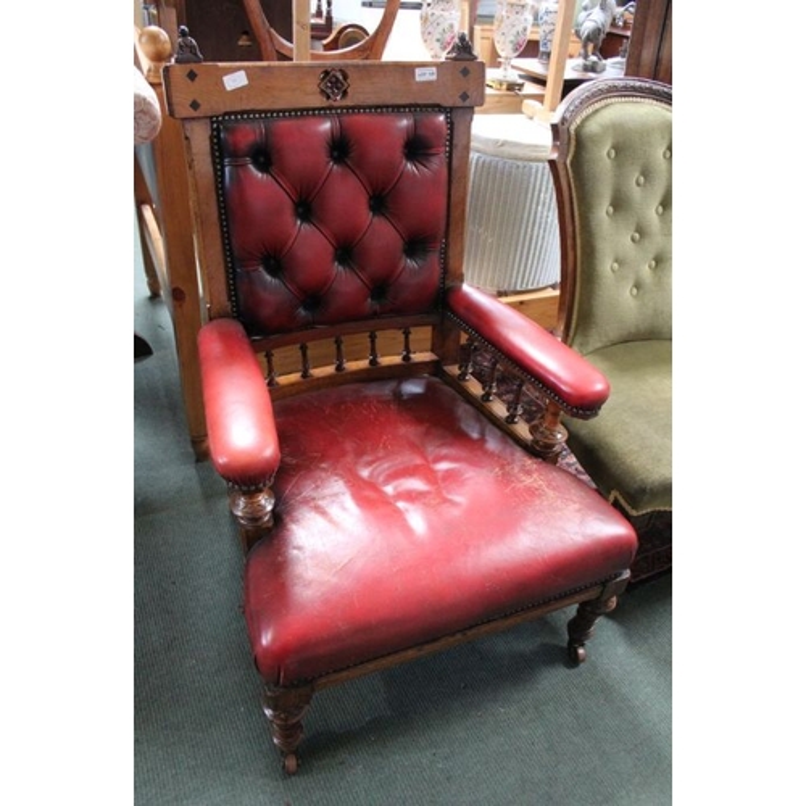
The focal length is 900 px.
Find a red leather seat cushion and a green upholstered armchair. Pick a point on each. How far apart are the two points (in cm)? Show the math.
Red leather seat cushion: pixel (410, 527), depth ≈ 142.0 cm
Green upholstered armchair: pixel (623, 295), depth ≈ 187.0 cm
Gap across the image ≈ 61.0 cm
Depth gap = 187.0 − 142.0 = 45.0 cm
Straight-line distance = √(gap across the image² + depth gap²) = √(61.0² + 45.0²) = 75.8 cm
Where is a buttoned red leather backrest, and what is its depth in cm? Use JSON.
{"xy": [332, 215], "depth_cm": 159.8}
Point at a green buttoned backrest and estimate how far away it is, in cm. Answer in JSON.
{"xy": [621, 224], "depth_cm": 180.5}
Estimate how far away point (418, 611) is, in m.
1.342
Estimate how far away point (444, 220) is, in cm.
168.4
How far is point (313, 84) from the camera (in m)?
1.518
